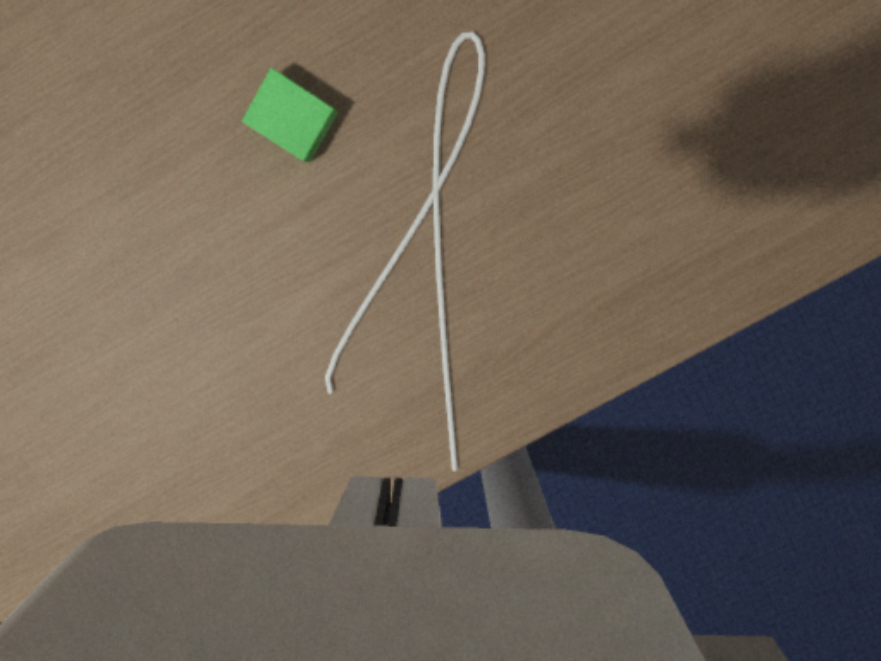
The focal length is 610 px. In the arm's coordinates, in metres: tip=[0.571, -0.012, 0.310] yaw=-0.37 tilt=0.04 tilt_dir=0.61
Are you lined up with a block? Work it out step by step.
Block: pixel (289, 116)
Spot straight below the gripper: (417, 292)
Gap right in the picture: about -0.078 m
Gap up in the picture: about 0.111 m
Picture right, in the arm's axes = (cos(yaw), sin(yaw)) = (cos(-0.37), sin(-0.37)) = (0.932, -0.362)
Picture up, in the arm's axes = (-sin(yaw), cos(yaw)) = (0.362, 0.932)
Move = gap right * picture right + gap up * picture up = -0.078 * (0.932, -0.362) + 0.111 * (0.362, 0.932) = (-0.033, 0.132) m
New position = tip + move = (0.571, -0.012) + (-0.033, 0.132) = (0.538, 0.120) m
Distance to move = sqrt((-0.033)^2 + 0.132^2) = 0.136 m
Lined up (within 0.02 m)? 0.136 >= 0.02, so no
